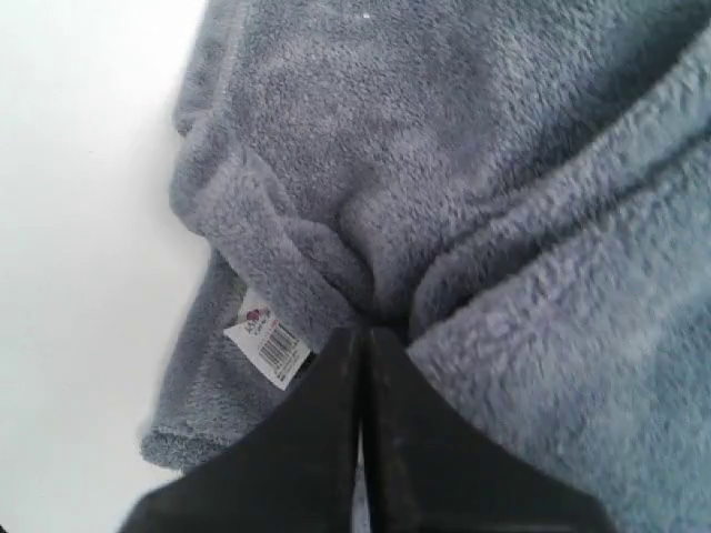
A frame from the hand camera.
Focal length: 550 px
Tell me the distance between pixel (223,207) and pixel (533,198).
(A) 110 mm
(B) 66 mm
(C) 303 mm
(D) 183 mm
A

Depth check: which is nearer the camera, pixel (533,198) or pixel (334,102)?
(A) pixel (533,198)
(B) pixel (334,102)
A

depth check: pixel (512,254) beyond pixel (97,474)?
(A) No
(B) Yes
A

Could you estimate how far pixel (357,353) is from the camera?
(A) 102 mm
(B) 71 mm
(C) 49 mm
A

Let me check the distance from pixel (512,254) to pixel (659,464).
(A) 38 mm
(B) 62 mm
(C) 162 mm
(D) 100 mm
B

